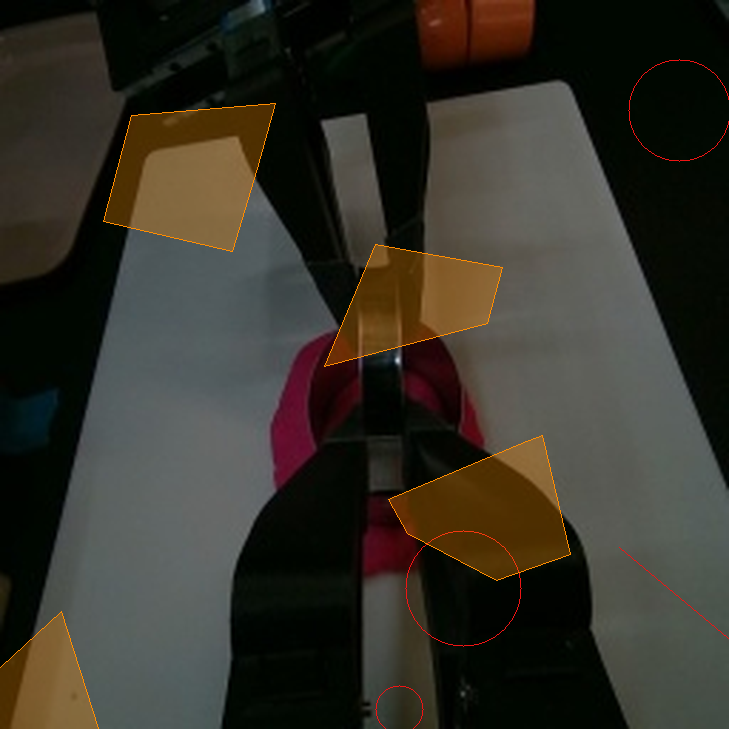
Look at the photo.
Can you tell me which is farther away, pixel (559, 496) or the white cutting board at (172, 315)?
white cutting board at (172, 315)
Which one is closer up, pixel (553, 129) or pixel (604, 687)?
pixel (604, 687)
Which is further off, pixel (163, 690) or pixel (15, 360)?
pixel (15, 360)
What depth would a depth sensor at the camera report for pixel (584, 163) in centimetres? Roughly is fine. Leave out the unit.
21
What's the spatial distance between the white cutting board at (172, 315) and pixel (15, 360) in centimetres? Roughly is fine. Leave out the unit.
7
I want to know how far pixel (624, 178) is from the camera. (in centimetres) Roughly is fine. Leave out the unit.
21
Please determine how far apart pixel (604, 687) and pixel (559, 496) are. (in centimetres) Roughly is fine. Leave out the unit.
9
